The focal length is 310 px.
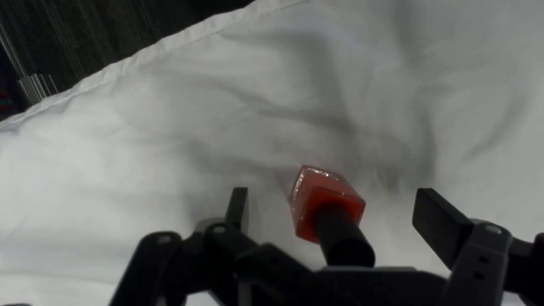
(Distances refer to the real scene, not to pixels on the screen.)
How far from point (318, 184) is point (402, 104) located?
71 mm

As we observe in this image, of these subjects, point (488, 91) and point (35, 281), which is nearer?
point (488, 91)

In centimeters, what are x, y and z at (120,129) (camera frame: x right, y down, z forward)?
(-8.6, -1.4, 17.6)

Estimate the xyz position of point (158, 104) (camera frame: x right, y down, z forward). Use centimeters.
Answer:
(-6.3, -2.8, 17.2)

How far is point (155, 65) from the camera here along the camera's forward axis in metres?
0.168

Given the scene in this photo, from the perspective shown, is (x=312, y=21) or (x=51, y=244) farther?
(x=51, y=244)

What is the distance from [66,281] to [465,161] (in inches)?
10.01

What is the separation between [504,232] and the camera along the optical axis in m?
0.114

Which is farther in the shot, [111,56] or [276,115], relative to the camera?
[111,56]

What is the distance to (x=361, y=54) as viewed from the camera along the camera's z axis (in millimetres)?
168

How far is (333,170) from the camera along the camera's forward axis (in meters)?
0.182

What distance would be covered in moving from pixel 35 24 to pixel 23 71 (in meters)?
0.156

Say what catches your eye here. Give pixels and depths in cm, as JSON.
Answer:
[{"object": "red nail-polish bottle", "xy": [327, 198], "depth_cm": 14.3}]

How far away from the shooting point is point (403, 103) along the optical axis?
17.4 cm

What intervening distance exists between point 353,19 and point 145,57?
11.2cm

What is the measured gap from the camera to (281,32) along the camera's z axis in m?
0.165

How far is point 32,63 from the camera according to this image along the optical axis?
3.270ft

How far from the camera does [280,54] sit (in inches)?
6.58
